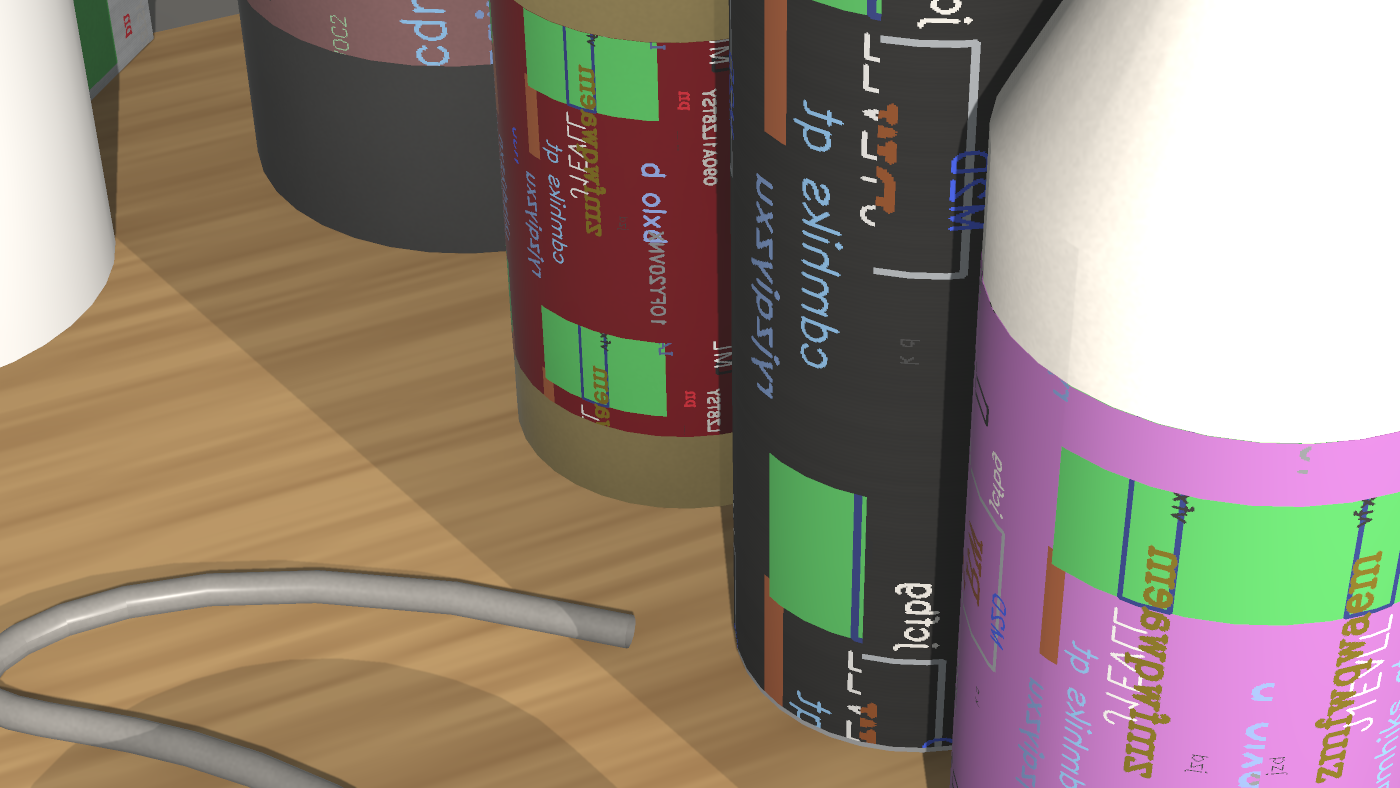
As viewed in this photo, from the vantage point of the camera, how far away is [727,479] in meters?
0.446

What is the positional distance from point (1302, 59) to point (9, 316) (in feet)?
0.895

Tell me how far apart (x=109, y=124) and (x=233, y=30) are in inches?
1.62

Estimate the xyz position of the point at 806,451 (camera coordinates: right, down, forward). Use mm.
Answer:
(14, 8, 372)

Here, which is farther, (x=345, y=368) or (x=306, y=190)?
(x=306, y=190)

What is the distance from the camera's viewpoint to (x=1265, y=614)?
304 mm

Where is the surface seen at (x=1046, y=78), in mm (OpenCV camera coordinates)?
(37, -34, 294)

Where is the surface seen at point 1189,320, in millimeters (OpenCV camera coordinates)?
(50, -8, 283)

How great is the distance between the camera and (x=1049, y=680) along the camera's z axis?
32.3cm

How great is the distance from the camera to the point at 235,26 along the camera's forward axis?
0.574 metres

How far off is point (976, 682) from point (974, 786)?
0.056ft

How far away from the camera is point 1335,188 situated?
0.904 feet

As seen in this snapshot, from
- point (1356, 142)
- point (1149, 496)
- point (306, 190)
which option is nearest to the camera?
point (1356, 142)

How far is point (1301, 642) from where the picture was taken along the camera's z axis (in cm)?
30.6

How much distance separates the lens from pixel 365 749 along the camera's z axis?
0.406 metres

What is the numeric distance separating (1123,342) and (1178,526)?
0.023m

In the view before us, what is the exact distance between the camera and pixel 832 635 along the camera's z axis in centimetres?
38.9

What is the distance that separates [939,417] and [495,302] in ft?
0.498

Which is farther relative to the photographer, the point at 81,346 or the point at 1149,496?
the point at 81,346

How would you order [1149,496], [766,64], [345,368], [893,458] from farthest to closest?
1. [345,368]
2. [893,458]
3. [766,64]
4. [1149,496]

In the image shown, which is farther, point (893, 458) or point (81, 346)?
point (81, 346)

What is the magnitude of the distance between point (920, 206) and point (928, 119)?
13 mm

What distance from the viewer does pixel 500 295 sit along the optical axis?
1.629 ft
